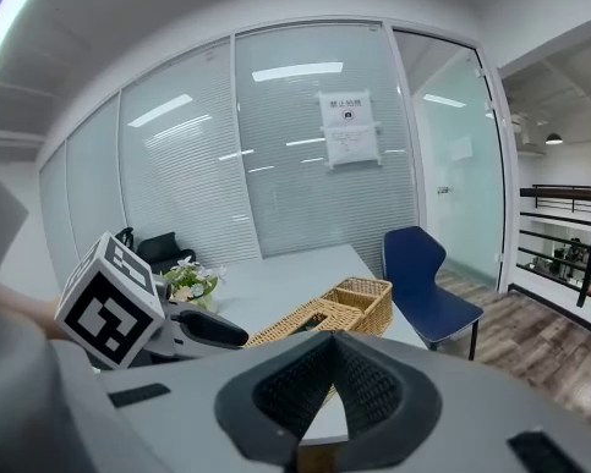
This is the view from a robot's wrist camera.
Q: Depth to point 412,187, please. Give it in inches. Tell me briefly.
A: Roughly 40.3 inches from the viewpoint.
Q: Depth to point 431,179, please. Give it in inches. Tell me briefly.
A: Roughly 70.3 inches from the viewpoint.
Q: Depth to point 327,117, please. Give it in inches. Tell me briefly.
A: Roughly 39.6 inches from the viewpoint.
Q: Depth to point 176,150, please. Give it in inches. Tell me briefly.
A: Roughly 44.7 inches from the viewpoint.
